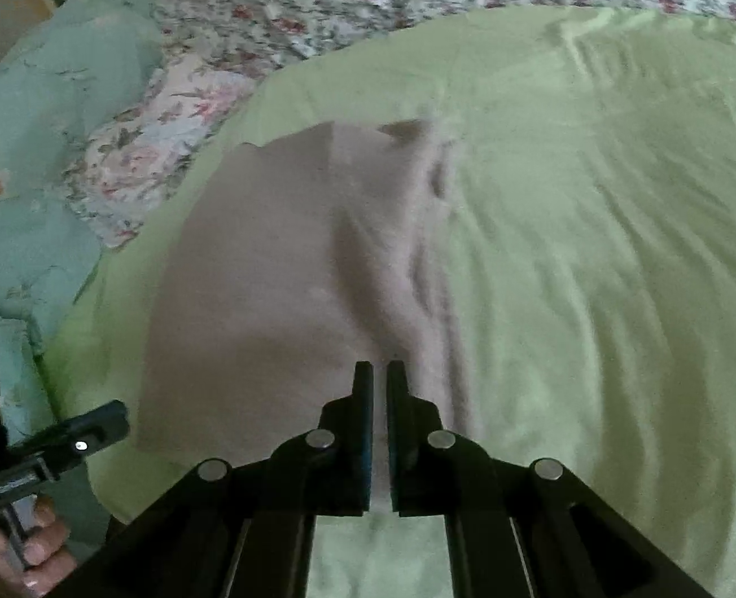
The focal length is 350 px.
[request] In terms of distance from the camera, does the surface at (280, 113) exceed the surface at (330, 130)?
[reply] Yes.
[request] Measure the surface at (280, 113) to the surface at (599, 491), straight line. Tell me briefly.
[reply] Straight line: 21.7 inches.
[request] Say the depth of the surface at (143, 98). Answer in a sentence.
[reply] I'd estimate 19.7 inches.
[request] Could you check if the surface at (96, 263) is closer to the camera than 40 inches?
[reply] Yes.
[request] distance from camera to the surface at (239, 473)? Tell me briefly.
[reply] Roughly 2.9 inches.
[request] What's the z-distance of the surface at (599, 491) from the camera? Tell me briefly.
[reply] 4.7 inches, roughly.
